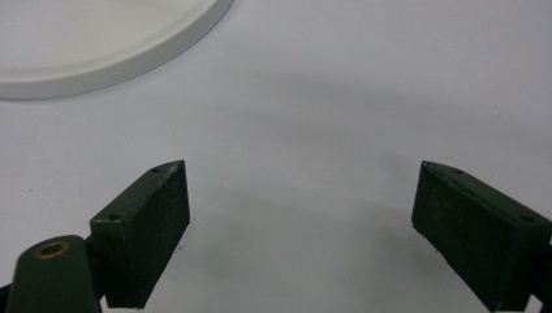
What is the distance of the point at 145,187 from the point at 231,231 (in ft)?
0.166

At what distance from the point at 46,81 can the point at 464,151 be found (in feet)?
0.660

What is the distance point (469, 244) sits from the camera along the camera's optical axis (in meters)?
0.073

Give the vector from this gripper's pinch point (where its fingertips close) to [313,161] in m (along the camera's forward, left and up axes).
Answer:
(0.016, -0.008, 0.004)

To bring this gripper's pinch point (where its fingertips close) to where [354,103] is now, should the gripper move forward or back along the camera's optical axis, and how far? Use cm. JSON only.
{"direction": "forward", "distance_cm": 2.9}

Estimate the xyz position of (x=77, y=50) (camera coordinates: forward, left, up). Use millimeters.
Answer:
(146, 103, 55)

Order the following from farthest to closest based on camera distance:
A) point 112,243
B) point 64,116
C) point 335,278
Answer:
point 64,116, point 335,278, point 112,243

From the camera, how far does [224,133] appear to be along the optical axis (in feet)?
0.442

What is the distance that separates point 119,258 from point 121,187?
0.236 ft

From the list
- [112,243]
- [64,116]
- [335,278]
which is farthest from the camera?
[64,116]

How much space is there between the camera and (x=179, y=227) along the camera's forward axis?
8.5cm

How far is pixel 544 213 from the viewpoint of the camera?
11.7 centimetres

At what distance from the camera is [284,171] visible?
0.414 feet

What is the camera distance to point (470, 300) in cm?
10.4

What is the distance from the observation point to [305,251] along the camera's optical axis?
0.367 ft

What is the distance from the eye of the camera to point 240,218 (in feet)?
0.387

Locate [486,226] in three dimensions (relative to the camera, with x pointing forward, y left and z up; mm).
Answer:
(68, -51, -17)

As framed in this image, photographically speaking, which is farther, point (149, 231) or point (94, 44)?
point (94, 44)

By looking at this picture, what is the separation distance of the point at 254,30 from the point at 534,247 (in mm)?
155

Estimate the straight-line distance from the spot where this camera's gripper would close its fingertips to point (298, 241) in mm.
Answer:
28

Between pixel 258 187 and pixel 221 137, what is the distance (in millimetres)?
30

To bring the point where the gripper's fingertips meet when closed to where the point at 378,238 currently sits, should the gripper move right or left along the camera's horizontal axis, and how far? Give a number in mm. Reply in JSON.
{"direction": "right", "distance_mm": 32}

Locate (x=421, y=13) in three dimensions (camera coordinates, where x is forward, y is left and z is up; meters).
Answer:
(0.171, -0.088, 0.086)

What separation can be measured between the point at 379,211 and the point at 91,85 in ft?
0.497

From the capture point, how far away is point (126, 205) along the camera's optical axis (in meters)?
0.066

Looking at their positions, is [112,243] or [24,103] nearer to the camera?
[112,243]
